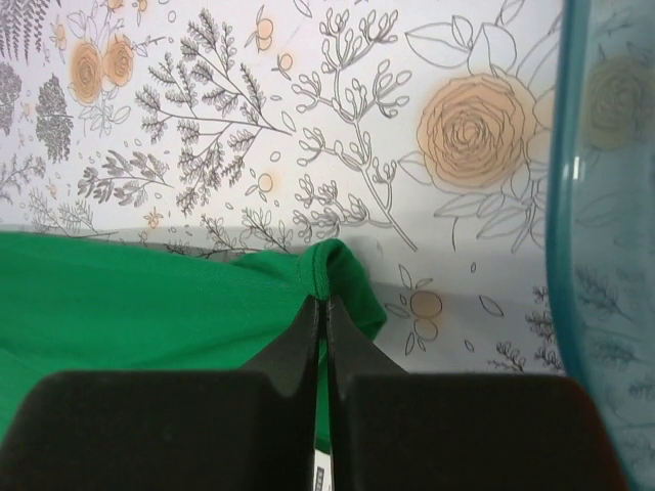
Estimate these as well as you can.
### Measured from the camera, is the surface at column 260, row 202 farther than the surface at column 18, row 99? (Y/N)
N.

### Measured from the camera, is the surface at column 75, row 67 farther than the surface at column 25, row 206? (Y/N)
N.

### Measured from the camera, is the surface at column 362, row 342 farther than the surface at column 14, row 243? (Y/N)
N.

### Depth of the surface at column 626, row 294 from the viewer (inches)? Use a full sentence.
The surface at column 626, row 294 appears at a camera distance of 4.7 inches.

### Checking: how far is the surface at column 75, row 67 from the surface at column 362, row 342 (inches)? Reply in plain English.
Straight-line distance, the surface at column 75, row 67 to the surface at column 362, row 342: 11.7 inches.

### Please determine how far apart the surface at column 626, row 294 and the surface at column 25, row 206 are. [inches] Use a full sentence.
The real-world distance between the surface at column 626, row 294 and the surface at column 25, row 206 is approximately 16.7 inches.

### Between the surface at column 260, row 202 and the surface at column 14, row 243, what's the distance (inches)? Use a full sentence.
From the surface at column 260, row 202 to the surface at column 14, row 243 it is 10.3 inches.

